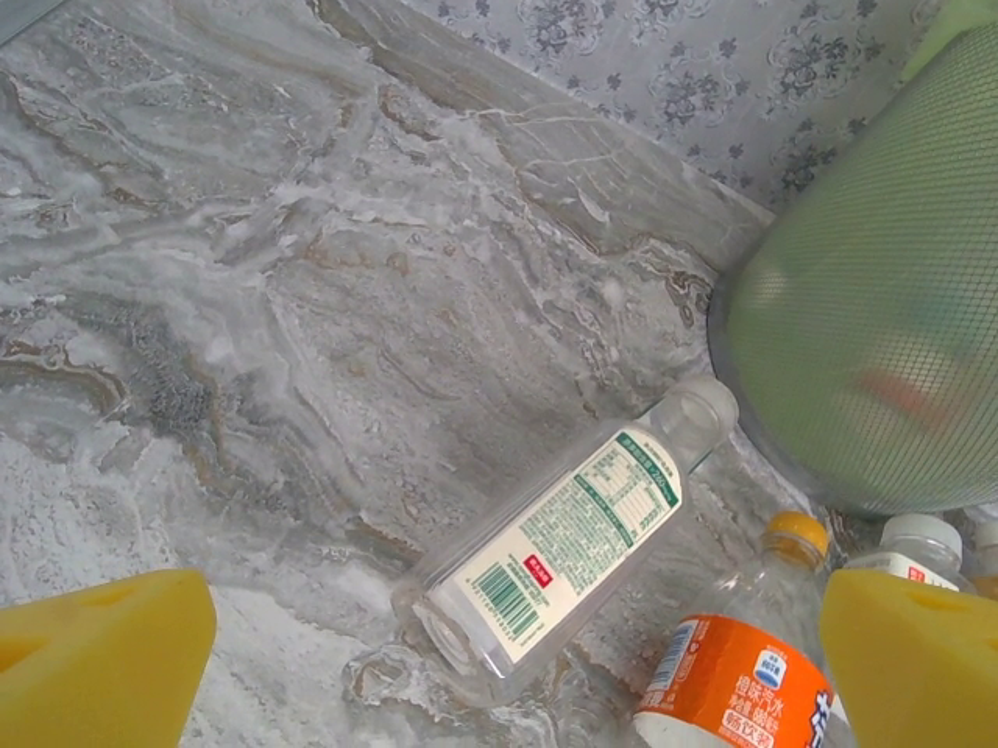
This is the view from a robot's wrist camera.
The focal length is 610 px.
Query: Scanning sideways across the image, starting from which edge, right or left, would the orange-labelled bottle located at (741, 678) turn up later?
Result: Left.
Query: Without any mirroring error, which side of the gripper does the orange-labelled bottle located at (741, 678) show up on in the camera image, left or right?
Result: Right.
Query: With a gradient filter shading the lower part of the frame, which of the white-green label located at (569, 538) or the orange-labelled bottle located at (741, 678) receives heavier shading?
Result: The orange-labelled bottle.
